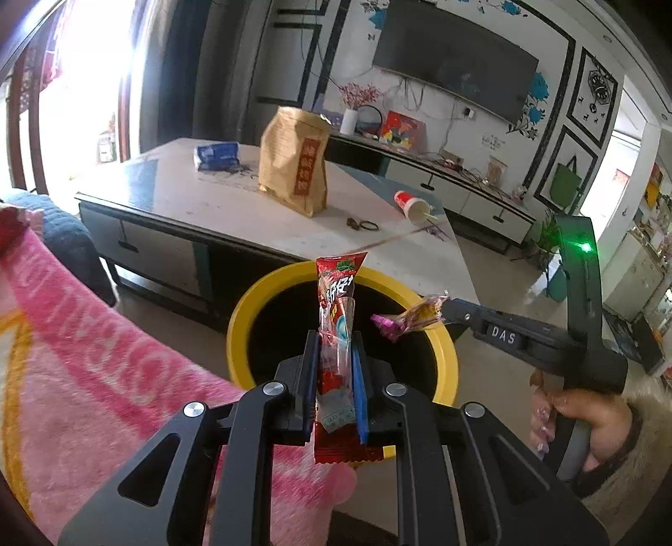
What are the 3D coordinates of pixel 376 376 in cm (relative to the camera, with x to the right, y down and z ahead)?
(1.5, 3.7, 8.9)

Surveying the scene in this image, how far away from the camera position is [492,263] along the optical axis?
1730 mm

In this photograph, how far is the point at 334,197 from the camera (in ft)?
2.47

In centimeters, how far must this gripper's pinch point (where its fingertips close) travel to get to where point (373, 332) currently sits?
28.1

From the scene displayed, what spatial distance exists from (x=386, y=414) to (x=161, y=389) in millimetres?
158

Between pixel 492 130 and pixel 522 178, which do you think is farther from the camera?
pixel 522 178

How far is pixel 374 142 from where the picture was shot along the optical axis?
1.67 metres

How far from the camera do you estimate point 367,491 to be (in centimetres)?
49.4

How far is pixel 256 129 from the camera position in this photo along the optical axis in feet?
6.36

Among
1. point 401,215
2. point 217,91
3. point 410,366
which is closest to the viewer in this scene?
point 410,366

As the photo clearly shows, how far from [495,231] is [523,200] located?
0.51 m

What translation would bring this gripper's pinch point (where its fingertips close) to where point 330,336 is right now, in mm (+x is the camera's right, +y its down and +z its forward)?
(-1, -7, -16)

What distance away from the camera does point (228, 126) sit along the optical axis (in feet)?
5.47

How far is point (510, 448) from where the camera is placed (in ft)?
0.15

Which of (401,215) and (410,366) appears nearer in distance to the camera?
(410,366)

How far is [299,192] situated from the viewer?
1.956 feet

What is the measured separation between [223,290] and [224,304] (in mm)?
58

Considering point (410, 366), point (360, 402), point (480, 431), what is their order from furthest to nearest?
1. point (410, 366)
2. point (360, 402)
3. point (480, 431)

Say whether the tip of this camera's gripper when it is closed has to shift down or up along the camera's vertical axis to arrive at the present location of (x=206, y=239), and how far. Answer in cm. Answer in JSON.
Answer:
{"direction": "up", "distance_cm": 11.5}

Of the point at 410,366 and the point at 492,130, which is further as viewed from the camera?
the point at 492,130

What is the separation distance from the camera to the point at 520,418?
0.77 m

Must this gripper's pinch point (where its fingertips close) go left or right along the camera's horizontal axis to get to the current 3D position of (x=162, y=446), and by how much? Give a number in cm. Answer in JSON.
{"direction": "left", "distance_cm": 4.8}

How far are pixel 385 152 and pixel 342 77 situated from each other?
2.563 feet

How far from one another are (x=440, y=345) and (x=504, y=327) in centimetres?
17.5

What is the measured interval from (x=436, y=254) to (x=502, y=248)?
1677 millimetres

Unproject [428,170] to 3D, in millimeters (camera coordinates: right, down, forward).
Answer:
(644, -725, 1592)

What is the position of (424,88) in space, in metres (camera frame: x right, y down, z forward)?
(0.696, -1.444, 1.514)
